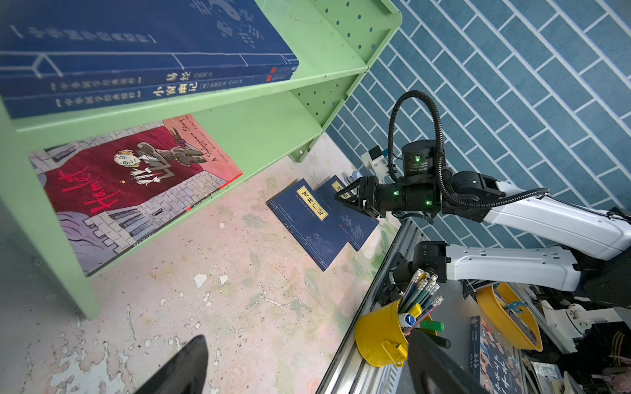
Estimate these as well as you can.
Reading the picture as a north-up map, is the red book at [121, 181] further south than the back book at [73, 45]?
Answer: Yes.
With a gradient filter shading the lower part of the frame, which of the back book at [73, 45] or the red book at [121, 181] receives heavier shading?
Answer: The red book.
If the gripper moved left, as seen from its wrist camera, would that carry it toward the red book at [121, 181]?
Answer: Yes.
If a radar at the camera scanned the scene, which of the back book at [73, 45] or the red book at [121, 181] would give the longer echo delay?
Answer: The red book.
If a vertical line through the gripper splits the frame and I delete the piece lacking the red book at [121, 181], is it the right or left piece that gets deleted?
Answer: Right.
